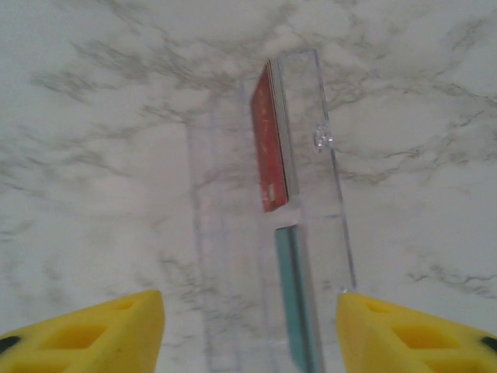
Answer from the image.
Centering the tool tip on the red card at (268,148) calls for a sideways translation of 1.0 cm to the right.
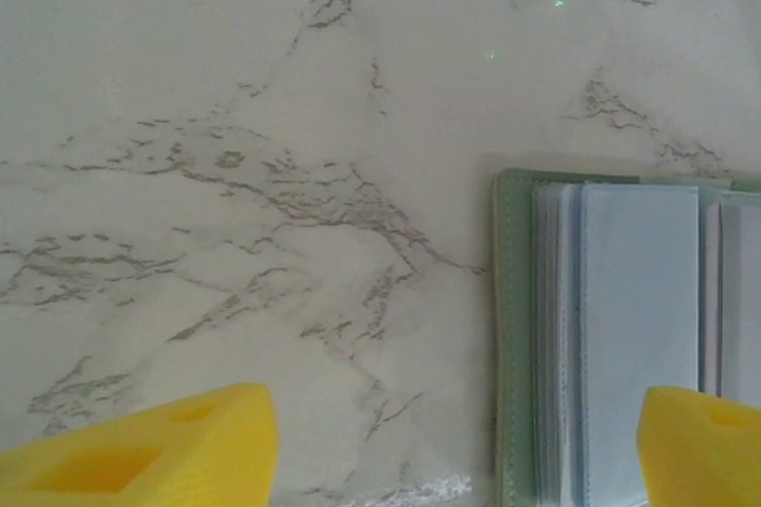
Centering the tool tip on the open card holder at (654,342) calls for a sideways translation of 5.8 cm to the right.
